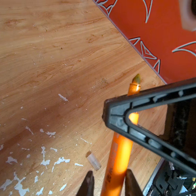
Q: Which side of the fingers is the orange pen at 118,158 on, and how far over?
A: 0.3 inches right
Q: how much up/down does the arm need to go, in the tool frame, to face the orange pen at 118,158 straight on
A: 0.8 inches up
